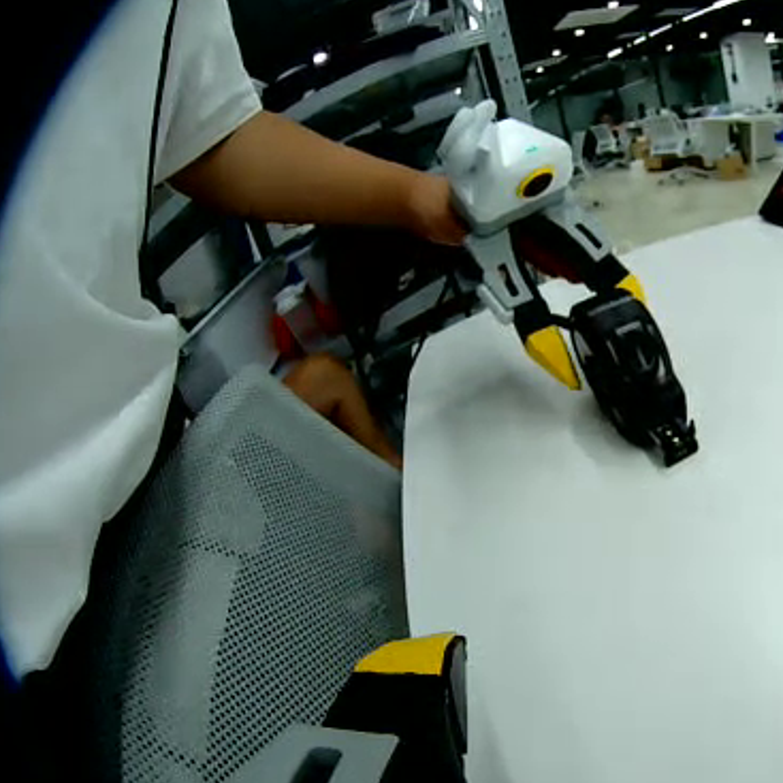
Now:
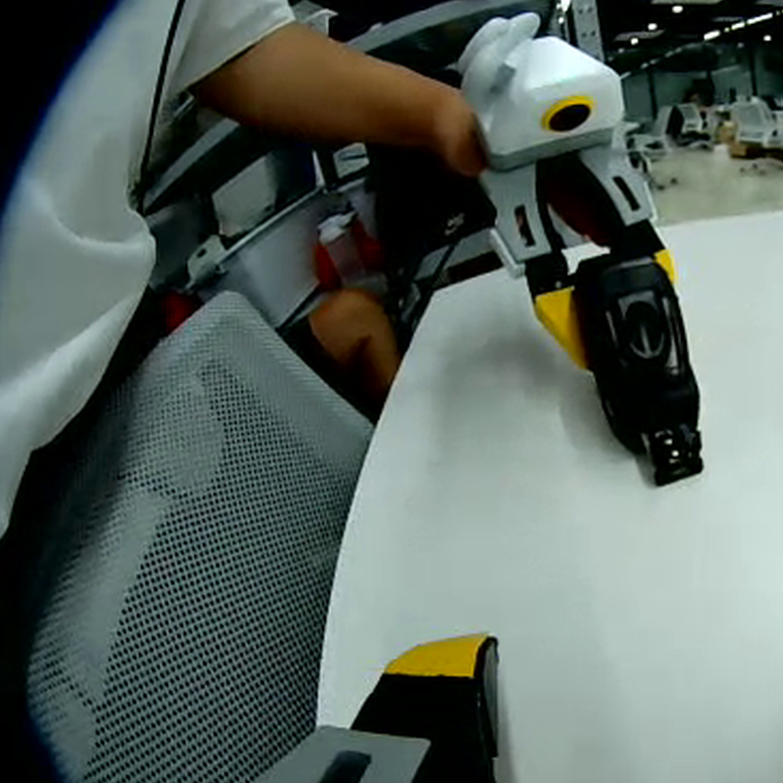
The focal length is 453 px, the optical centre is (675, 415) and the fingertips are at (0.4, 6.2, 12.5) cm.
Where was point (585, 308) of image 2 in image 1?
[587, 341]
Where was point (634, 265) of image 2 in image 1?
[621, 302]
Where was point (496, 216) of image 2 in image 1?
[483, 274]
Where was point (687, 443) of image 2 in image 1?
[683, 431]
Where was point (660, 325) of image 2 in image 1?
[651, 346]
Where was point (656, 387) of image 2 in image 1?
[651, 393]
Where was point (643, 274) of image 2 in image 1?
[629, 307]
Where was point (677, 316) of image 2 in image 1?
[658, 336]
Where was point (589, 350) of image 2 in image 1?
[590, 374]
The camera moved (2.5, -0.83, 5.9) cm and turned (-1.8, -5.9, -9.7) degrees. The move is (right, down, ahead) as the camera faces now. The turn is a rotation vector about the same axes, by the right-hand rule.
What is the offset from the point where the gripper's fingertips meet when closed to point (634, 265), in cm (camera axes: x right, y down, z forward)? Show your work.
Same point in image 1: (621, 302)
Lens distortion: small
Without the rotation = (621, 302) rotated by (1.8, 5.9, 9.7) degrees = (688, 284)
Parallax in x = 688 − 634 = 54 px
Pixels from centre = 688 − 675 = 13 px
Depth = (focal length × move right − pixels from centre × move ahead) / parallax = (453 × 2.5 − 13 × 5.9) / 54 = (1132.5 − 76.7) / 54 = 1055.8 / 54 = 19.6 cm
Right of the camera ≈ -1.8 cm
Down from the camera ≈ -6.8 cm
Offset = (right, down, depth) − fingertips = (-1.8, -6.8, 19.6) − (0.4, 6.2, 12.5) = (-2.2, -13.0, 7.1) cm
Between the fingers? no
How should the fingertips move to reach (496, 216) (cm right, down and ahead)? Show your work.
Same point in image 1: (483, 274)
Lens distortion: too large to triangulate
Depth by eye ≈ 22.5 cm
Right of the camera ≈ -10.2 cm
Down from the camera ≈ -11.3 cm
Offset = (right, down, depth) − fingertips = (-10.2, -11.3, 22.5) − (0.4, 6.2, 12.5) = (-10.6, -17.5, 10.0) cm
Between the fingers? no
